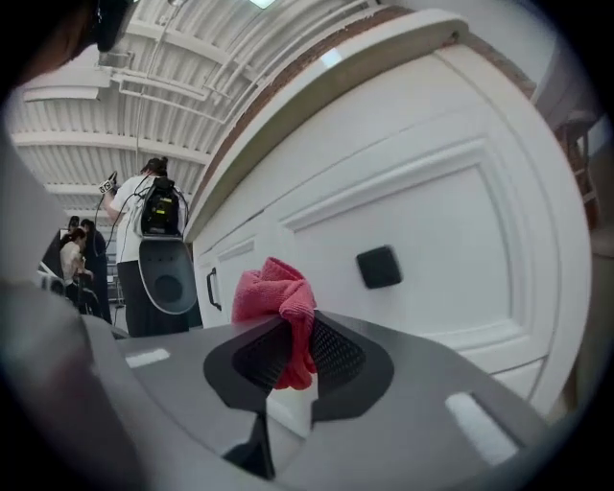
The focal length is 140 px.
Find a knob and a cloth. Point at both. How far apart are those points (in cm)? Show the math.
Knob: at (380, 268), depth ≈ 9.8 cm
Cloth: at (274, 296), depth ≈ 9.5 cm
Gap in the image plane ≈ 7.8 cm
Depth gap = 9.8 - 9.5 = 0.3 cm
Total distance = √(gap in the image plane² + depth gap²) = √(7.8² + 0.3²) = 7.8 cm
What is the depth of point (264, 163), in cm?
21.7
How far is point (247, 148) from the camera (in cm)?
19.4
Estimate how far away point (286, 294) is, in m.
0.09
